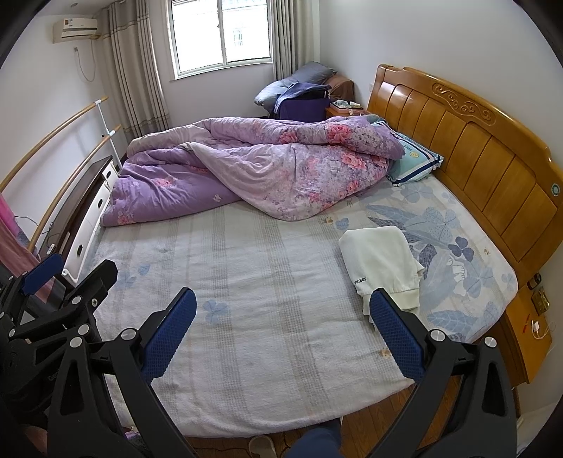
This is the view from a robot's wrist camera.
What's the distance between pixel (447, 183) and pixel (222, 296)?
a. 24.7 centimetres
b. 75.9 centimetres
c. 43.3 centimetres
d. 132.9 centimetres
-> d.
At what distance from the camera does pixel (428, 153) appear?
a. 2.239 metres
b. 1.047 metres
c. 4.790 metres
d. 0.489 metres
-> b.
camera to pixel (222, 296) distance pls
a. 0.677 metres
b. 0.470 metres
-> a.
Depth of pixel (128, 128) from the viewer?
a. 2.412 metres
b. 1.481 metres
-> a.
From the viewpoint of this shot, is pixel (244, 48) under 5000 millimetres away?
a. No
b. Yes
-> b.
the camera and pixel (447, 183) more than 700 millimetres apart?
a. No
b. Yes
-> b.
